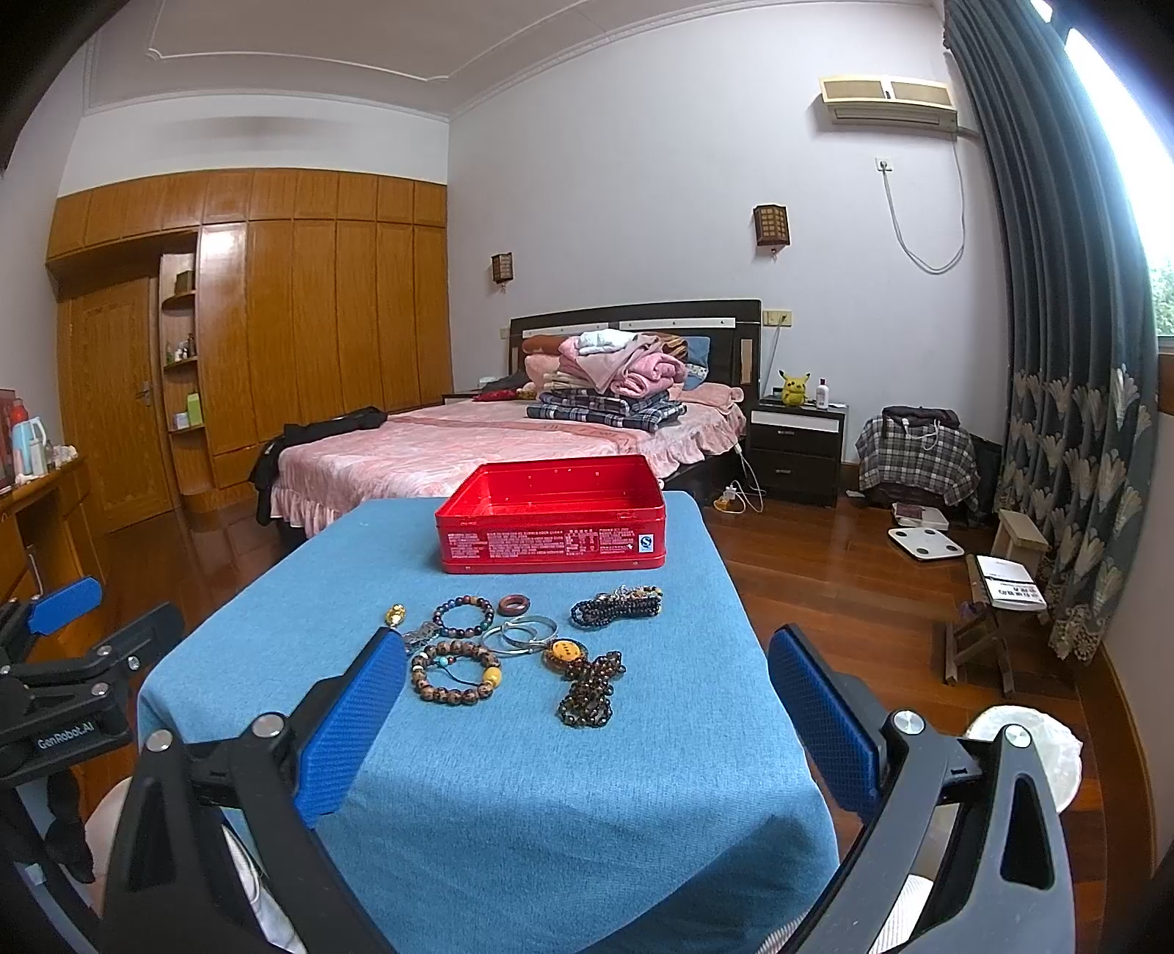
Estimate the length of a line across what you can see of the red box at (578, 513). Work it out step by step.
Physical size: about 23.3 cm
Edges: (436, 520), (664, 510)
Apparent size = sqrt((664 - 436)^2 + (520 - 510)^2) = 228 px
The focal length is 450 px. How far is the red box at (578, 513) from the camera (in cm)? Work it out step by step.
Depth = focal length * physical size / apparent size = 450 * 23.3 / 228 = 46.0 cm
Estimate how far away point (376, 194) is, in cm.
280.6
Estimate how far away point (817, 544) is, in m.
1.62
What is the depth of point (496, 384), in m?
2.92
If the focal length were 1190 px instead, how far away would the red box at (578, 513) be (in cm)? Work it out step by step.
Depth = focal length * physical size / apparent size = 1190 * 23.3 / 228 = 121.6 cm
